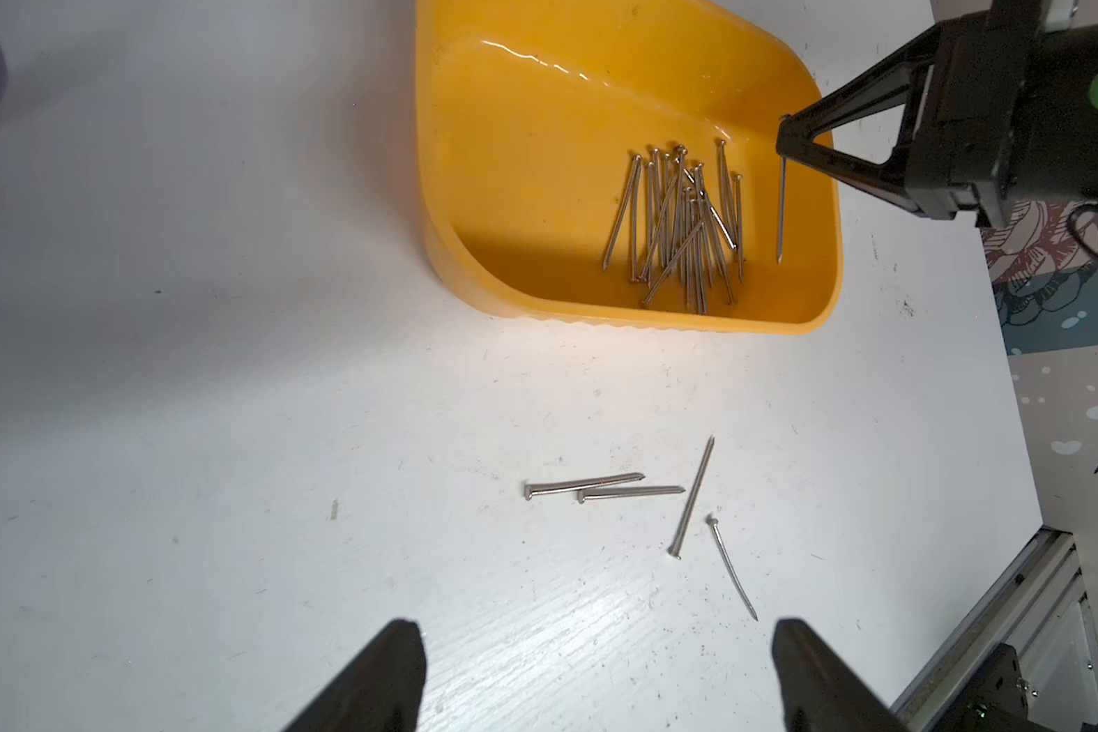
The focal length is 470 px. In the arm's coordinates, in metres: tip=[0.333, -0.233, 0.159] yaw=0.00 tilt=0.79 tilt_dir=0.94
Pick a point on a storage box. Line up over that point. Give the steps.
Storage box: pixel (555, 147)
Where the gripper would land: (443, 531)
Error right in the image ~ 0.052 m
Error up in the image ~ 0.193 m
Image right, in the arm's axes = (cos(yaw), sin(yaw)) = (cos(0.00), sin(0.00)) = (1.000, 0.000)
Image up, in the arm's axes = (-sin(yaw), cos(yaw)) = (0.000, 1.000)
Move = error right * image right + error up * image up = 0.052 * (1.000, 0.000) + 0.193 * (0.000, 1.000) = (0.052, 0.193) m
Goal = tip + move = (0.333, -0.233) + (0.052, 0.193) = (0.385, -0.040) m
Length of the move = sqrt(0.052**2 + 0.193**2) = 0.200 m
Lined up before the move (within 0.02 m)? 0.200 >= 0.02, so no
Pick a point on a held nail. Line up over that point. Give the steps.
Held nail: pixel (781, 203)
Where the gripper would land: (443, 531)
Error right in the image ~ 0.193 m
Error up in the image ~ 0.180 m
Image right, in the arm's axes = (cos(yaw), sin(yaw)) = (cos(0.00), sin(0.00)) = (1.000, 0.000)
Image up, in the arm's axes = (-sin(yaw), cos(yaw)) = (0.000, 1.000)
Move = error right * image right + error up * image up = 0.193 * (1.000, 0.000) + 0.180 * (0.000, 1.000) = (0.193, 0.180) m
Goal = tip + move = (0.333, -0.233) + (0.193, 0.180) = (0.526, -0.053) m
Length of the move = sqrt(0.193**2 + 0.180**2) = 0.264 m
Lined up before the move (within 0.02 m)? 0.264 >= 0.02, so no
